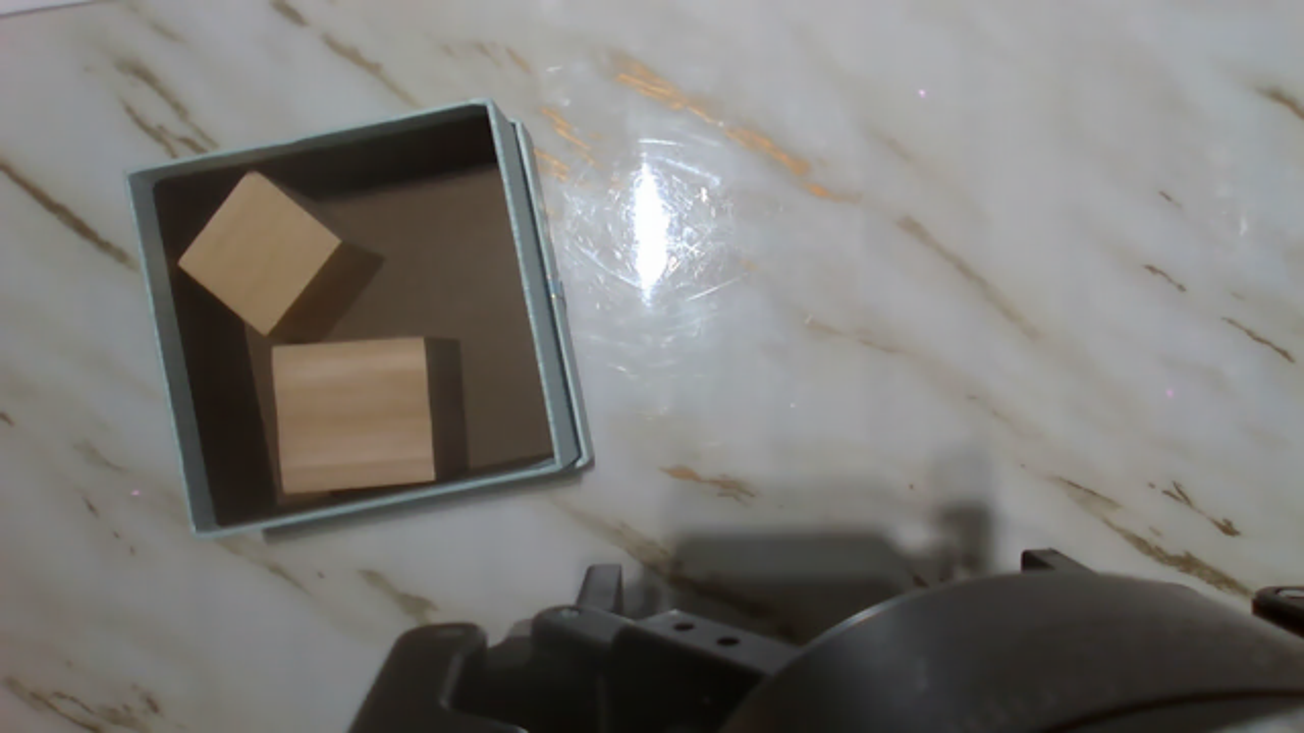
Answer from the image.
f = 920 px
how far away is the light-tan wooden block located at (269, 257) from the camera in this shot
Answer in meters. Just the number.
0.373
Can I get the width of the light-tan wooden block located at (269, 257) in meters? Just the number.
0.065
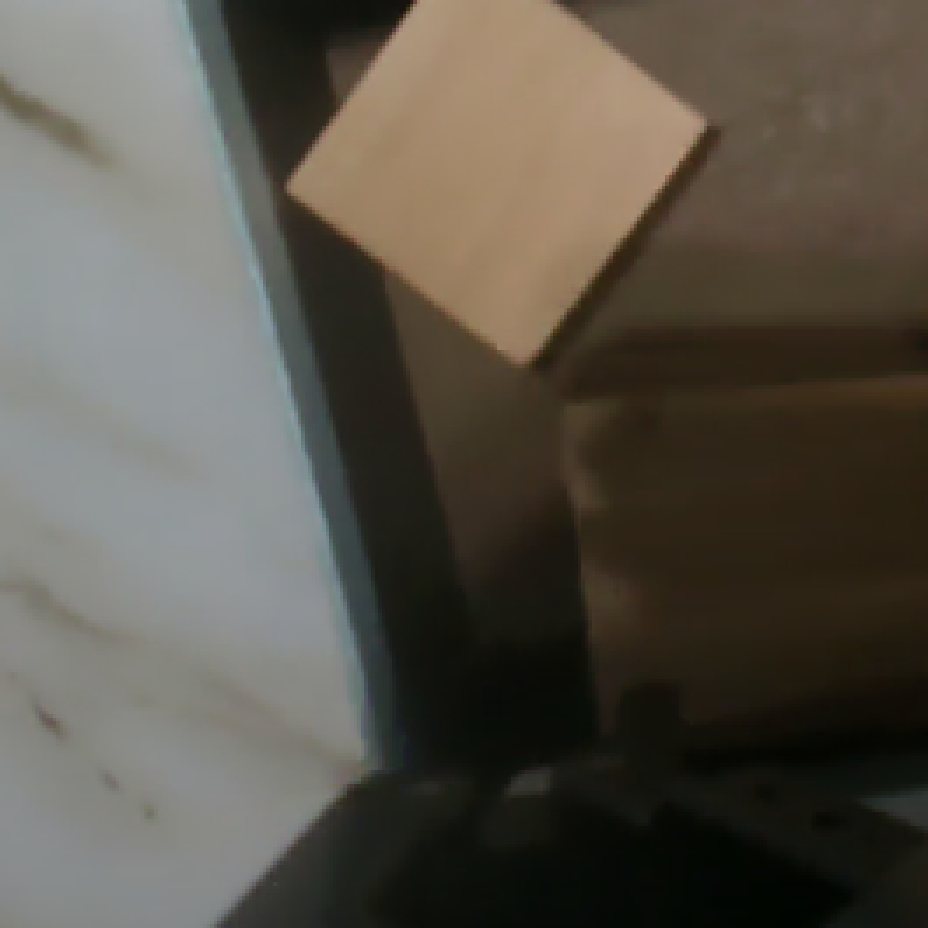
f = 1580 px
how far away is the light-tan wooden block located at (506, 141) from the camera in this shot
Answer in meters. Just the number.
0.249
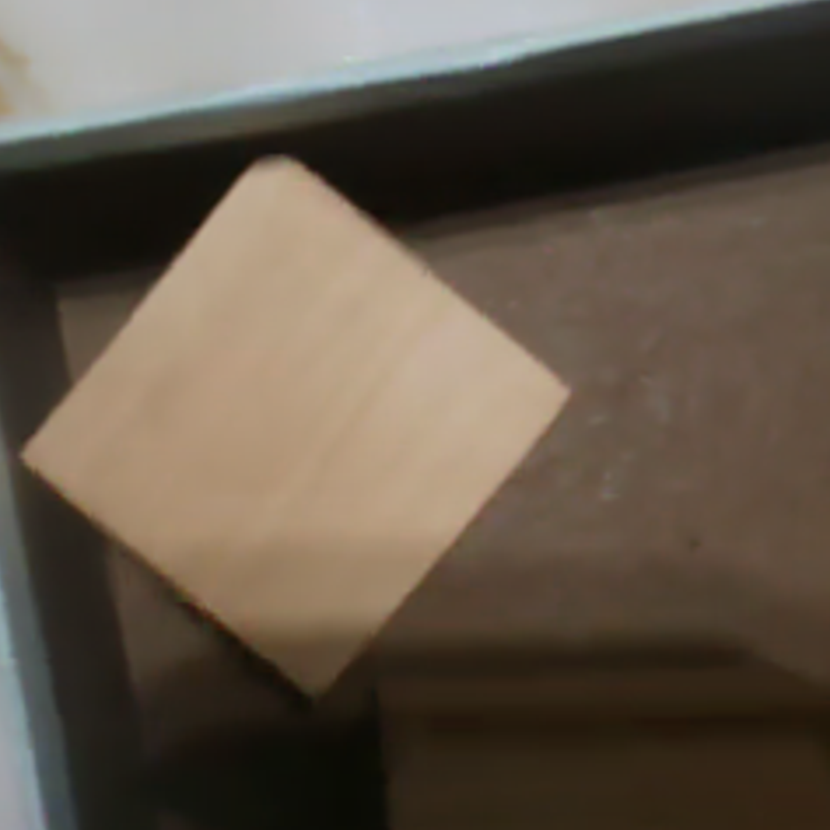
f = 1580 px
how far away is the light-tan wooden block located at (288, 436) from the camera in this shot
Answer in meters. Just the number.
0.193
